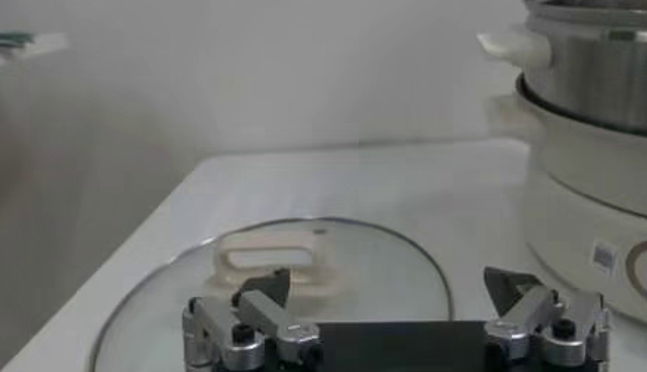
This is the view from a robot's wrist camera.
Where along the depth axis is pixel x=269, y=249, counting from the camera? Roughly 37.8 cm.
Which of pixel x=269, y=215 or pixel x=96, y=61 is the shorter distance from the camera? Pixel x=269, y=215.
need distance pixel x=627, y=112 to pixel x=96, y=61 Roughly 71.4 cm.
Is pixel x=83, y=31 or pixel x=162, y=353 the nearer one? Pixel x=162, y=353.
Which is farther away in this picture, pixel x=408, y=62 or pixel x=627, y=112? Pixel x=408, y=62.
Let me check the distance from pixel x=269, y=215 to pixel x=162, y=353. Roughly 21.6 cm.
